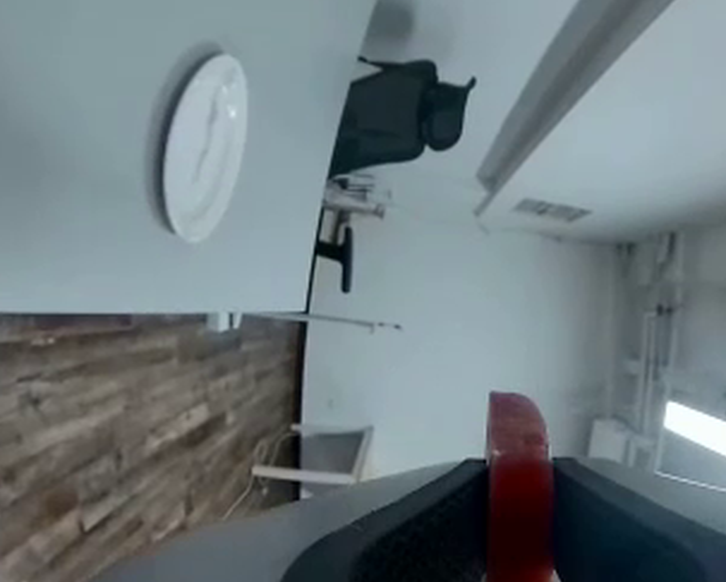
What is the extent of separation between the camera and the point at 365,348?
130.20 inches

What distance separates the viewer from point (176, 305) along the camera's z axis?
1.183ft

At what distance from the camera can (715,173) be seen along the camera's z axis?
116.5 centimetres

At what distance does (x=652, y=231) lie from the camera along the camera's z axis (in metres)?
2.306

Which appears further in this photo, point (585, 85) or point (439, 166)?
point (439, 166)

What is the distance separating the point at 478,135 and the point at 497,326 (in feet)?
6.084

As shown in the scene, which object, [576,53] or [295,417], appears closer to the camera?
[576,53]

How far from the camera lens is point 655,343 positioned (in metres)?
2.373

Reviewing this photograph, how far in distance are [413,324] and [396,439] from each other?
42.35 inches

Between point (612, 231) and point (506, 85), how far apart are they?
6.612 ft

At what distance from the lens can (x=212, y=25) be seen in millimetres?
307

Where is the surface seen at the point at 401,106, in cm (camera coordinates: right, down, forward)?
(9.7, -62.0, 116.9)

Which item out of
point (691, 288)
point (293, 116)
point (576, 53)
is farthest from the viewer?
point (691, 288)

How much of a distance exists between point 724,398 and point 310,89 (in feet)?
9.643

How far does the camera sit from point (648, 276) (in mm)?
2514

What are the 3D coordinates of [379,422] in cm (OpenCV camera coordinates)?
(10.8, 119.1, 329.0)

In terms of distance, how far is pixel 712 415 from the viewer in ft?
4.705

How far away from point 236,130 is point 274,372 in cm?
270.5

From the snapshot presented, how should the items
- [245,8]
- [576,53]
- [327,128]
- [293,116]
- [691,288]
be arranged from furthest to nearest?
[691,288]
[576,53]
[327,128]
[293,116]
[245,8]

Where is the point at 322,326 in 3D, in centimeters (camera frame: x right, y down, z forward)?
(-36.2, 31.4, 336.0)

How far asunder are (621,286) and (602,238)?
0.558 metres

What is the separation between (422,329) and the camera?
3235 millimetres

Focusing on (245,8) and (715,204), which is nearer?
(245,8)
